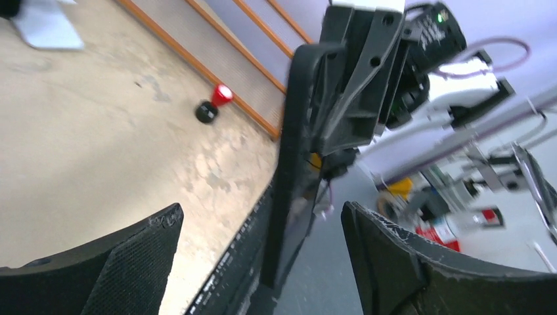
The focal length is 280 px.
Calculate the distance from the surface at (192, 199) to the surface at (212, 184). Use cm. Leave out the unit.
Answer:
4.8
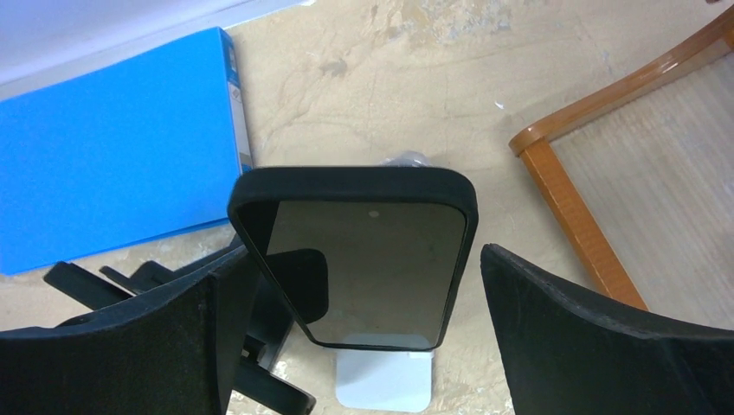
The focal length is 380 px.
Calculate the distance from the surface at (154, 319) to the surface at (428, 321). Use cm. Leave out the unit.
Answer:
12.5
